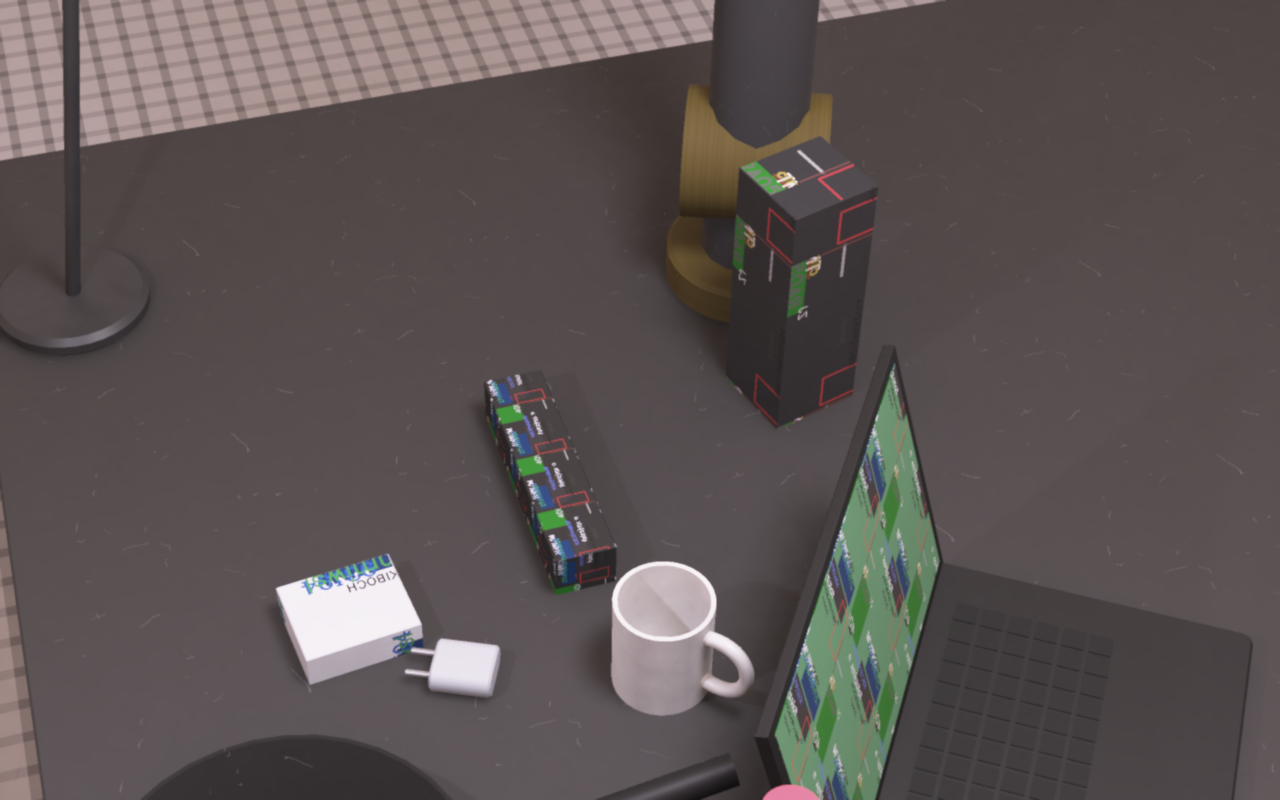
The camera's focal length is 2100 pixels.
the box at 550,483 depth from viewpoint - 1.5m
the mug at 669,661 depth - 1.4m
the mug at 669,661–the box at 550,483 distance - 0.2m
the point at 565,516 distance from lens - 1.5m
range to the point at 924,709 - 1.4m
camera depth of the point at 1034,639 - 1.5m
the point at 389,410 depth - 1.6m
